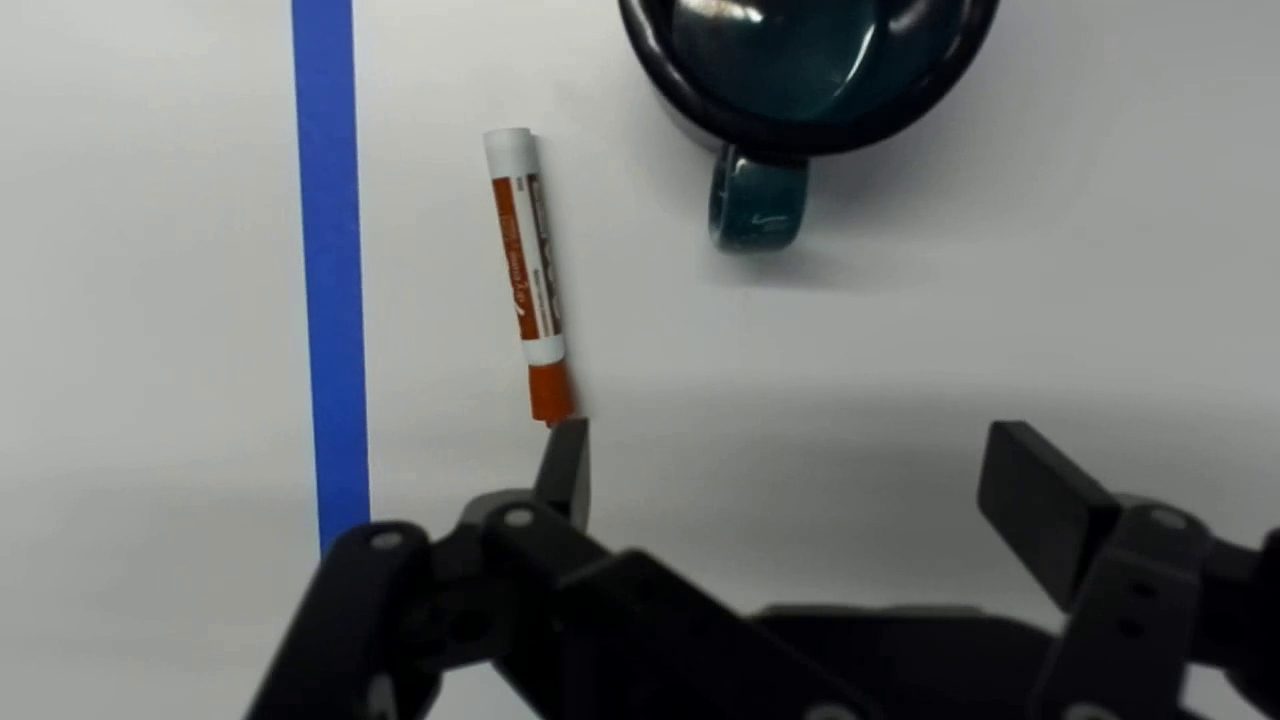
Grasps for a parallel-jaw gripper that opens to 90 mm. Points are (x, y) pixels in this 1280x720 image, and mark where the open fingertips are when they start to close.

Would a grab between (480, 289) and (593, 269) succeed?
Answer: Yes

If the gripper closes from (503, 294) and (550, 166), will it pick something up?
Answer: No

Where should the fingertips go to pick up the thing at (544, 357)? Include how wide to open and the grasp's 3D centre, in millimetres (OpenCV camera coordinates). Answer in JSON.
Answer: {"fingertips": [[489, 282], [581, 267]], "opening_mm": 39, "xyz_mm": [-45, -36, 302]}

